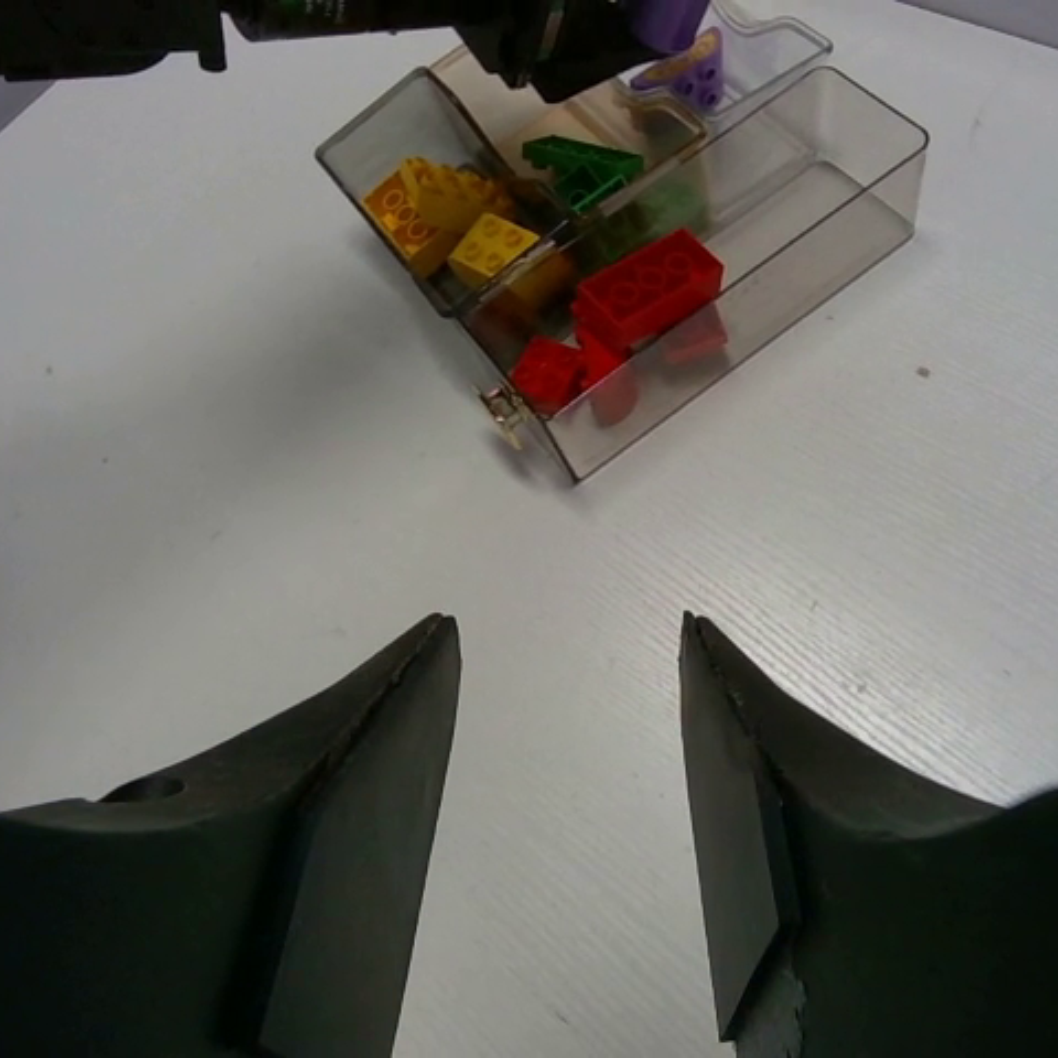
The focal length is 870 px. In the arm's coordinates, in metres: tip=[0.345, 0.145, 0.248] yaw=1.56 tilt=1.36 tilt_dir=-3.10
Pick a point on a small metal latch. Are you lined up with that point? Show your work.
Small metal latch: pixel (503, 402)
Where the gripper would land if lowered straight down: (708, 832)
Gap right in the picture ≈ -0.085 m
Gap up in the picture ≈ 0.193 m
Picture right, in the arm's axes = (cos(yaw), sin(yaw)) = (cos(1.56), sin(1.56)) = (0.011, 1.000)
Picture up, in the arm's axes = (-sin(yaw), cos(yaw)) = (-1.000, 0.011)
Move = gap right × picture right + gap up × picture up = -0.085 × (0.011, 1.000) + 0.193 × (-1.000, 0.011) = (-0.194, -0.083) m
Goal = tip + move = (0.345, 0.145) + (-0.194, -0.083) = (0.151, 0.062) m
Length of the move = √((-0.194)² + (-0.083)²) = 0.211 m
Lined up (within 0.02 m)? 0.211 ≥ 0.02, so no
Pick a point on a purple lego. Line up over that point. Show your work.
Purple lego: pixel (688, 76)
Where the gripper would land if lowered straight down: (708, 832)
Gap right in the picture ≈ 0.013 m (as if seen from straight overhead; perspective puts the point's pixel left of the landing spot)
Gap up in the picture ≈ 0.399 m
Picture right, in the arm's axes = (cos(yaw), sin(yaw)) = (cos(1.56), sin(1.56)) = (0.011, 1.000)
Picture up, in the arm's axes = (-sin(yaw), cos(yaw)) = (-1.000, 0.011)
Move = gap right × picture right + gap up × picture up = 0.013 × (0.011, 1.000) + 0.399 × (-1.000, 0.011) = (-0.399, 0.017) m
Goal = tip + move = (0.345, 0.145) + (-0.399, 0.017) = (-0.054, 0.162) m
Length of the move = √((-0.399)² + 0.017²) = 0.399 m
Lined up before moving (within 0.02 m)? 0.399 ≥ 0.02, so no
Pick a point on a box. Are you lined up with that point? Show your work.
Box: pixel (792, 177)
Where the gripper would land if lowered straight down: (708, 832)
Gap right in the picture ≈ 0.064 m
Gap up in the picture ≈ 0.343 m
Picture right, in the arm's axes = (cos(yaw), sin(yaw)) = (cos(1.56), sin(1.56)) = (0.011, 1.000)
Picture up, in the arm's axes = (-sin(yaw), cos(yaw)) = (-1.000, 0.011)
Move = gap right × picture right + gap up × picture up = 0.064 × (0.011, 1.000) + 0.343 × (-1.000, 0.011) = (-0.342, 0.068) m
Goal = tip + move = (0.345, 0.145) + (-0.342, 0.068) = (0.003, 0.213) m
Length of the move = √((-0.342)² + 0.068²) = 0.349 m
Lined up (within 0.02 m)? 0.349 ≥ 0.02, so no
